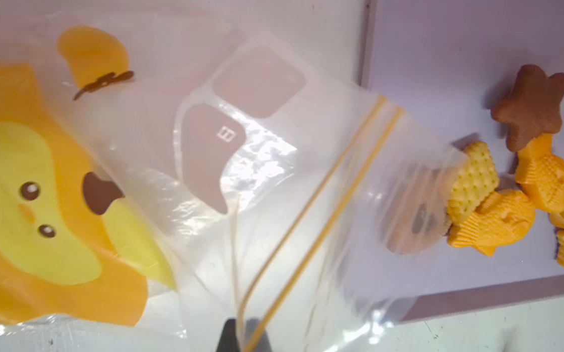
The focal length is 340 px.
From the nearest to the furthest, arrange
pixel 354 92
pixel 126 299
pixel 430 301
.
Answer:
pixel 126 299, pixel 354 92, pixel 430 301

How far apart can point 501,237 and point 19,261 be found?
0.30 metres

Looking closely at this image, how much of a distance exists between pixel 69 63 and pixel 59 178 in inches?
1.97

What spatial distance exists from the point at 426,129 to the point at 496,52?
6.8 cm

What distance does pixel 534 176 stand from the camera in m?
0.26

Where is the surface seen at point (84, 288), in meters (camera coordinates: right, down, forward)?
(-0.104, 0.055, 0.169)

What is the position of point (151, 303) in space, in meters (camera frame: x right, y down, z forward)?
(-0.075, 0.068, 0.189)

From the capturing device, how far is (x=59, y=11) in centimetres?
13.5

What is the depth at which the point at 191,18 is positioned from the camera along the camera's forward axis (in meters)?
0.16

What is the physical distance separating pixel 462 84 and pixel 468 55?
0.02 m

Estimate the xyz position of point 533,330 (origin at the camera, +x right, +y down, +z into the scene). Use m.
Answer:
(0.212, 0.123, 0.331)

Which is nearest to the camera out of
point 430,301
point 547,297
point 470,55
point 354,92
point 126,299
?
point 126,299

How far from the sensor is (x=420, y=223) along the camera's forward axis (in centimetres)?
24.7

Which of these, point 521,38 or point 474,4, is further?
point 521,38

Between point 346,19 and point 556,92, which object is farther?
point 556,92

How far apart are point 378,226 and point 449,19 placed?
5.11 inches

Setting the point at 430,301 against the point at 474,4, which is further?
the point at 430,301

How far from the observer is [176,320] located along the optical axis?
0.20 metres

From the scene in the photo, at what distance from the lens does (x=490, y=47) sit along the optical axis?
235 mm

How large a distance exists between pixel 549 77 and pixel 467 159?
7.4 centimetres

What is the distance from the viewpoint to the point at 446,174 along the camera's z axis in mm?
240

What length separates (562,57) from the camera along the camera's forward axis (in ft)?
0.86

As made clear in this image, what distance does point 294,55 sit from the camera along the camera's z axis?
18.4cm
